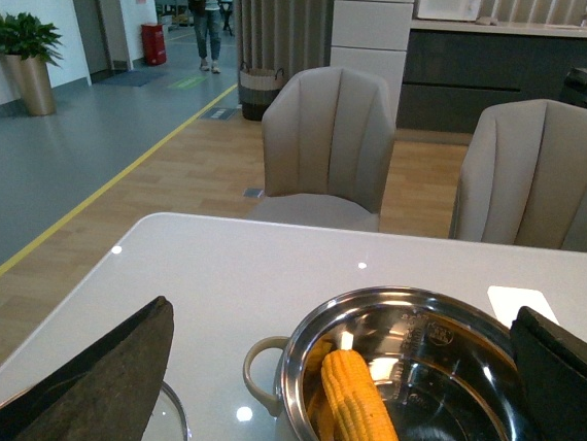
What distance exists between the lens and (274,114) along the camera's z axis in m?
1.322

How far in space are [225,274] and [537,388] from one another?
2.088ft

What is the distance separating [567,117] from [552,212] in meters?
0.243

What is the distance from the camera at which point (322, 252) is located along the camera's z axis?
75.3 centimetres

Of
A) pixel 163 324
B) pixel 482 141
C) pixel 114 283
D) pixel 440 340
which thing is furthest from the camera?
pixel 482 141

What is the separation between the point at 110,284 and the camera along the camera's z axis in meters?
0.672

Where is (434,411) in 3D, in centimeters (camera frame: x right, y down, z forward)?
(14.9, 20.2, 42.5)

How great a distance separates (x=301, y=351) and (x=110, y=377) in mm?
320

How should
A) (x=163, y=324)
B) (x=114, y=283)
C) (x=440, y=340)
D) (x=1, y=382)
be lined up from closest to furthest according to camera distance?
(x=163, y=324) < (x=440, y=340) < (x=1, y=382) < (x=114, y=283)

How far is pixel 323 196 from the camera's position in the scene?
1.558 meters

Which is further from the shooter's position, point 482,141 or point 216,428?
point 482,141

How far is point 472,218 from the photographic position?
108.6 cm

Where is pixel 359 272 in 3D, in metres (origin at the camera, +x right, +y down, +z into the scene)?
(0.114, 0.090, 0.704)

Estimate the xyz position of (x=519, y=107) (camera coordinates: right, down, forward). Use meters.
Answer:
(0.563, -0.281, 1.010)

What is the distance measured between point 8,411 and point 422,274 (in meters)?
0.693

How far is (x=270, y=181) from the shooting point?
1465 millimetres

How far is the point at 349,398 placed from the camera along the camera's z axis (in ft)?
1.201

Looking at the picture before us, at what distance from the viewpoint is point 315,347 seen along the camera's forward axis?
391 millimetres

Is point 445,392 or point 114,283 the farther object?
point 114,283

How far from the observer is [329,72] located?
50.80 inches

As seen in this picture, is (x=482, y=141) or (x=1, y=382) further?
(x=482, y=141)

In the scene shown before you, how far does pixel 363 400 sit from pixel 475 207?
2.780 ft

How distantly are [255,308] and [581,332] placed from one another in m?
0.482
